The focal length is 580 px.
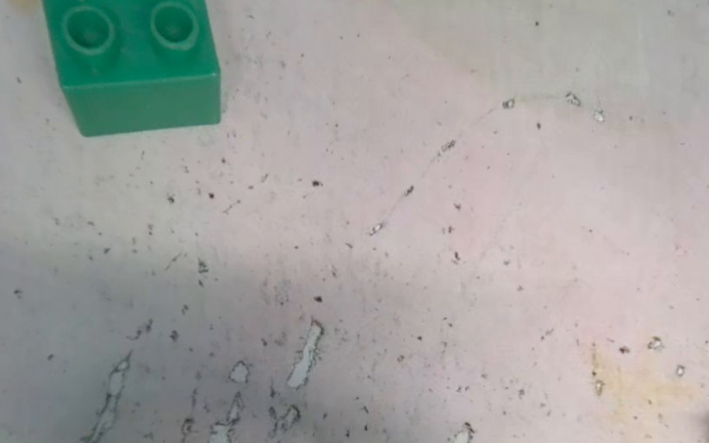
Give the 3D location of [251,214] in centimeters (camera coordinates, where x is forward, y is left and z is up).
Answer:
(14.7, 2.5, 0.0)

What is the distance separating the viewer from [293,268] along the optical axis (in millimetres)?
145

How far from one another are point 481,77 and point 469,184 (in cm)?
3.0

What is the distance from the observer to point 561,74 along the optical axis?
17.8 cm

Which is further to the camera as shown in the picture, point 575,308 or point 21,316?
point 575,308

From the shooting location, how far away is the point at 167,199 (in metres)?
0.144

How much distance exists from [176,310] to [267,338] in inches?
0.85

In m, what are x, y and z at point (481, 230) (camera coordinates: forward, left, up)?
(0.158, -0.034, -0.003)

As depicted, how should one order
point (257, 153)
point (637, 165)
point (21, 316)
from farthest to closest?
point (637, 165) > point (257, 153) > point (21, 316)

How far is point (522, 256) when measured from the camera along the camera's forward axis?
0.521 ft

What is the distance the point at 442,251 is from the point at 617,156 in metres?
0.063

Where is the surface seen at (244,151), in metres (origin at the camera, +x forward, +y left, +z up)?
(0.151, 0.027, 0.014)

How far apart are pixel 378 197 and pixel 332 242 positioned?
1.7 cm

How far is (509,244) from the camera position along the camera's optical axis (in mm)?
159

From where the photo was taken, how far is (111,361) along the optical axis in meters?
0.130

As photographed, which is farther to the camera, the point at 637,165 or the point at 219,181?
the point at 637,165

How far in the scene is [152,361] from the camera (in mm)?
132

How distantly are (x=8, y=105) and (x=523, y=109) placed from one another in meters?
0.128

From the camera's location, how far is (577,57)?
18.1 centimetres

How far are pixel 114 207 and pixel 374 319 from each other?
0.214ft

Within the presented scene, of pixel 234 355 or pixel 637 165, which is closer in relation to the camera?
pixel 234 355

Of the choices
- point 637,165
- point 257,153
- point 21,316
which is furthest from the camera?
point 637,165

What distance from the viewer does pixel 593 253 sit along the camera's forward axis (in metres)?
0.164
